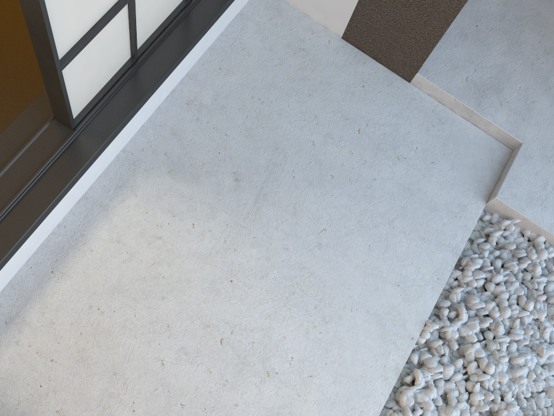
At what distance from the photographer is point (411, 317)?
1.82m

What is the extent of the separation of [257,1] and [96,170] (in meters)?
0.93

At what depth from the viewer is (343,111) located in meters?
2.09

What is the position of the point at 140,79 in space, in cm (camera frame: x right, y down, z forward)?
(-43, -40, 181)

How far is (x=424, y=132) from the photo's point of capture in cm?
213

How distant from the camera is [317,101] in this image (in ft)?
6.84

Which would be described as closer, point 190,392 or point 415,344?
point 190,392

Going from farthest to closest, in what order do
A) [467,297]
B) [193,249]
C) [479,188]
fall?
[479,188] → [467,297] → [193,249]

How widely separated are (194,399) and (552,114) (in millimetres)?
1700

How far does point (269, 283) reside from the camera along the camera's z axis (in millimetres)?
1772

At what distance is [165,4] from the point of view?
5.98 ft

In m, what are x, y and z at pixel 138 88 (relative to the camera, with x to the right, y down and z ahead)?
(-0.43, -0.37, 1.79)

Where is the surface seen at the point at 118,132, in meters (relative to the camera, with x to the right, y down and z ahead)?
(-0.48, -0.23, 1.75)

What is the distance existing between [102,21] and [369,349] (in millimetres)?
1214

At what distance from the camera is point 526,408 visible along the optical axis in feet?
5.95

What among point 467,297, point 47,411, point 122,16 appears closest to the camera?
point 47,411

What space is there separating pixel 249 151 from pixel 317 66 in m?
0.45

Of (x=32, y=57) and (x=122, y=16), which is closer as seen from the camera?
(x=122, y=16)

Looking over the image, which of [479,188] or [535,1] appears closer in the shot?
[479,188]

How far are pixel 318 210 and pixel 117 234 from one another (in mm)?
661

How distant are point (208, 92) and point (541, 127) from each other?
1.25 meters

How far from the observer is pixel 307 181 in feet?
6.38

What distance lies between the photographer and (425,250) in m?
1.93
